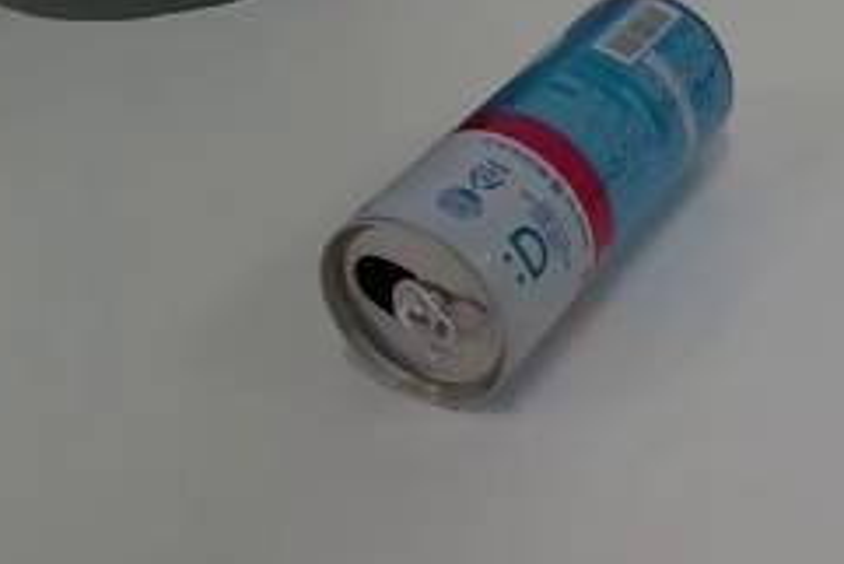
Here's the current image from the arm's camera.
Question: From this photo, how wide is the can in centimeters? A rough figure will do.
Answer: Around 5 centimetres

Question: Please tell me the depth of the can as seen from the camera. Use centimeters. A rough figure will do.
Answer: Around 33 centimetres

